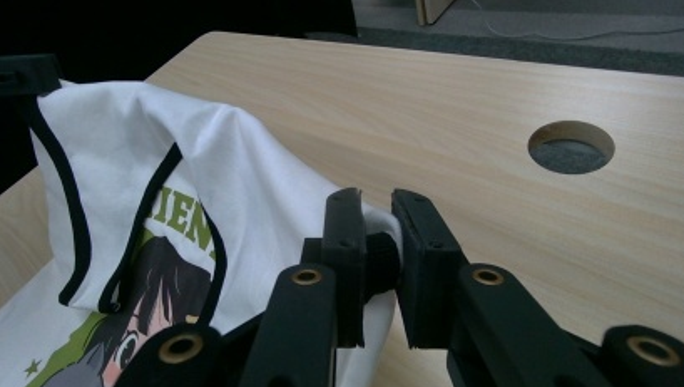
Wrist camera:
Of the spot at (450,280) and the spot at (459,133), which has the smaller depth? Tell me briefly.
The spot at (450,280) is nearer the lens.
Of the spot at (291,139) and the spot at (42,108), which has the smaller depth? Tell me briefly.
The spot at (42,108) is nearer the lens.
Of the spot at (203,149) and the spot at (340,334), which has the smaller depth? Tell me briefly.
The spot at (340,334) is nearer the lens.
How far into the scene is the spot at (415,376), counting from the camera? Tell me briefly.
The spot at (415,376) sits about 18.7 centimetres away.
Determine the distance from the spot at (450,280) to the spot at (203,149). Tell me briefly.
15.0 centimetres or so.
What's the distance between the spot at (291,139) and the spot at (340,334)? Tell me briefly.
Around 27.9 centimetres, point to point.
